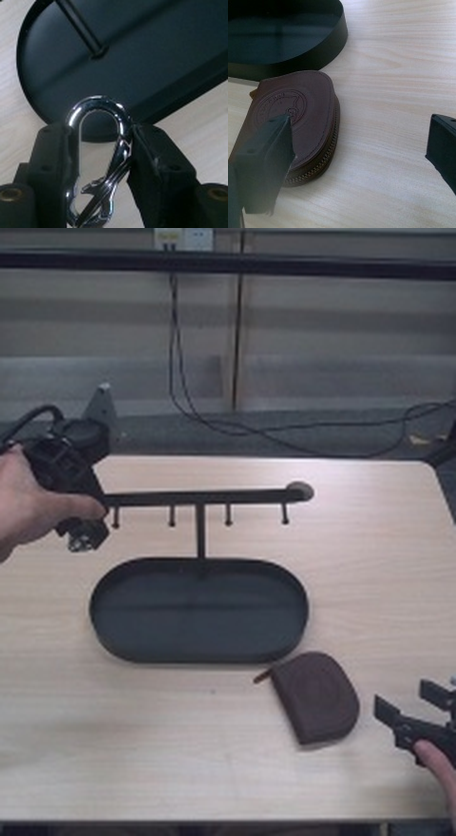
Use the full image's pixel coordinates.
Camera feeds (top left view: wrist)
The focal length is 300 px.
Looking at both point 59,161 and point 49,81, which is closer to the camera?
point 59,161

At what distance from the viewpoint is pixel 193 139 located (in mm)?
320

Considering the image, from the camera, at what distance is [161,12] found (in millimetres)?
296

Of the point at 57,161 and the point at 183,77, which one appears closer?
the point at 57,161

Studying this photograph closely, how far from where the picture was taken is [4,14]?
272 millimetres

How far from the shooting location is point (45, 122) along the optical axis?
0.929 feet

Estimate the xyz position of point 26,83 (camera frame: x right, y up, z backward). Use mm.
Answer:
(-85, 29, -280)

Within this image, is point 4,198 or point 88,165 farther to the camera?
point 88,165

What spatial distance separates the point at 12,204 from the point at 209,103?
0.284 metres

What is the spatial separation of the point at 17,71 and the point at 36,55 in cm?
2.5

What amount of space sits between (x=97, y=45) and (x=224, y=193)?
0.068m

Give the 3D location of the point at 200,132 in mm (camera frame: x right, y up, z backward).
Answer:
(87, -20, -321)

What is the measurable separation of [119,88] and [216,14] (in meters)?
0.116

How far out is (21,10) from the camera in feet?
0.900

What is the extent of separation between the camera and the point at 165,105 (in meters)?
0.307

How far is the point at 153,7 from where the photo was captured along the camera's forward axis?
0.966 ft

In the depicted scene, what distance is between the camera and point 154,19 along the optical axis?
0.296 m
